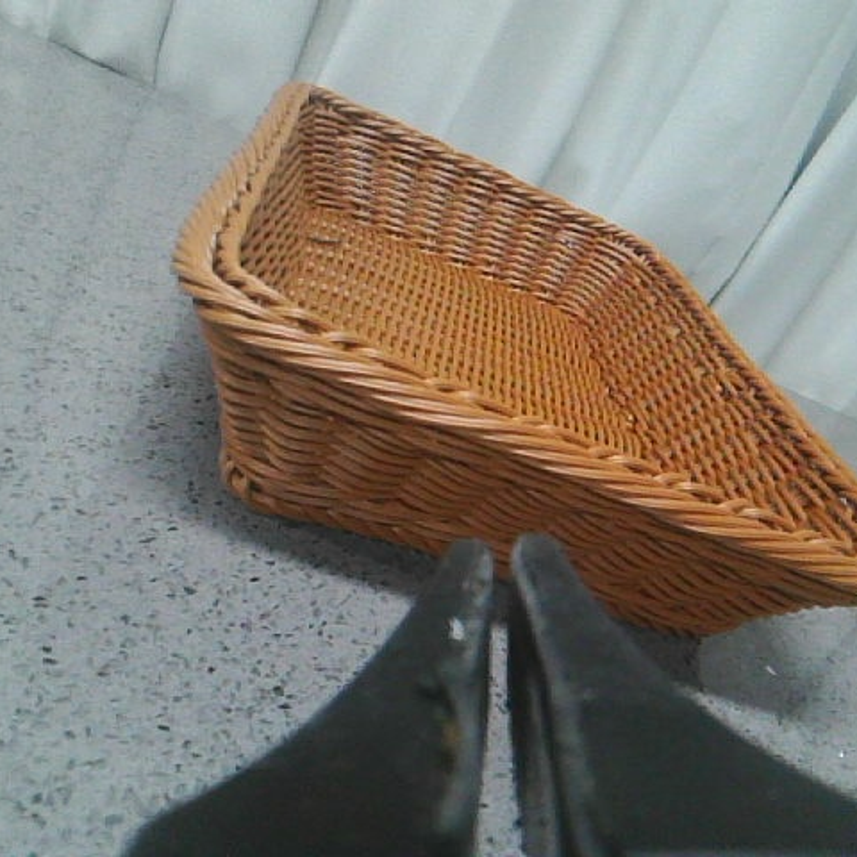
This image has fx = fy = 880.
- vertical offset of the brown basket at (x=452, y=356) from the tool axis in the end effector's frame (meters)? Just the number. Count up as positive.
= -0.049
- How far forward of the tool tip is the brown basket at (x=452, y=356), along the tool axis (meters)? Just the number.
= 0.271
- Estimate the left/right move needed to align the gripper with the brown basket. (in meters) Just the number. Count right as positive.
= -0.016
